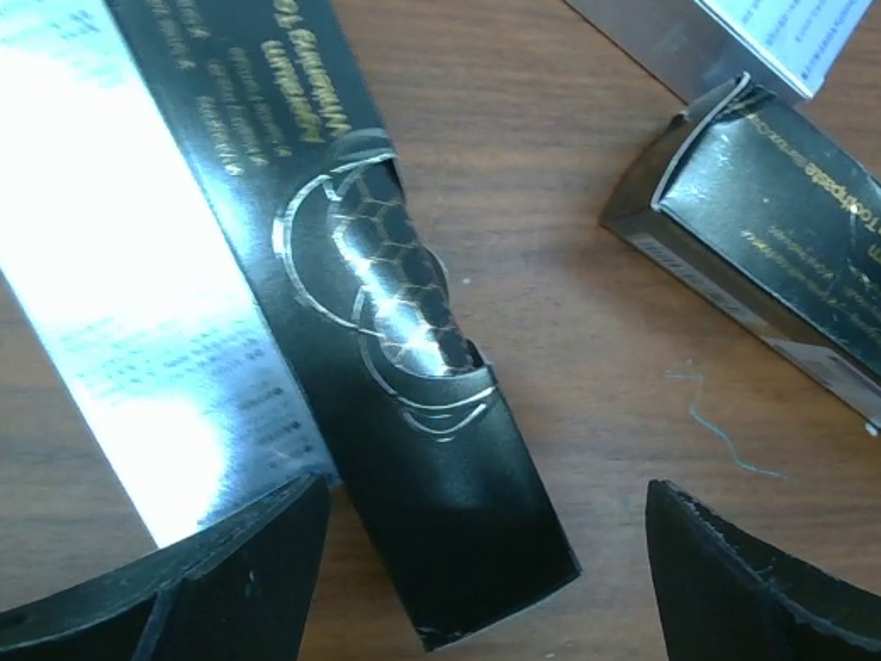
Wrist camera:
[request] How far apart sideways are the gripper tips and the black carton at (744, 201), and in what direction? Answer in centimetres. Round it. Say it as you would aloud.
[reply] Right by six centimetres.
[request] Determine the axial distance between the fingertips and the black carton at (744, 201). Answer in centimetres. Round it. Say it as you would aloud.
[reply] Six centimetres.
